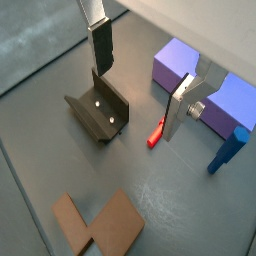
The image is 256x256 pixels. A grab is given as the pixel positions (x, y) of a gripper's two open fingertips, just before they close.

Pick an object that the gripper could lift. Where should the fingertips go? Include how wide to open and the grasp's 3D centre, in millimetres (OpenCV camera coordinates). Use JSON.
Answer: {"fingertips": [[219, 135], [242, 160]], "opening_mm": 43, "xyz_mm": [172, 24, 253]}

